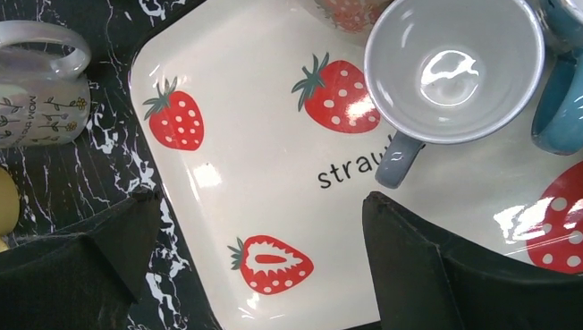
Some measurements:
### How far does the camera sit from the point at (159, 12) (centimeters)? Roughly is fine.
32 cm

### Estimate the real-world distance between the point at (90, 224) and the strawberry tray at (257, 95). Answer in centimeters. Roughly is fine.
20 cm

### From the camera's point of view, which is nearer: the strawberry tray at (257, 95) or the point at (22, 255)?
The point at (22, 255)

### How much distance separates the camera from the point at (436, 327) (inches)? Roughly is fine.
3 in

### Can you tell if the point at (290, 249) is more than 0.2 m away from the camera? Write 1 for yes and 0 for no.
1

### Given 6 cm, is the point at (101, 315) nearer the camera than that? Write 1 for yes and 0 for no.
0

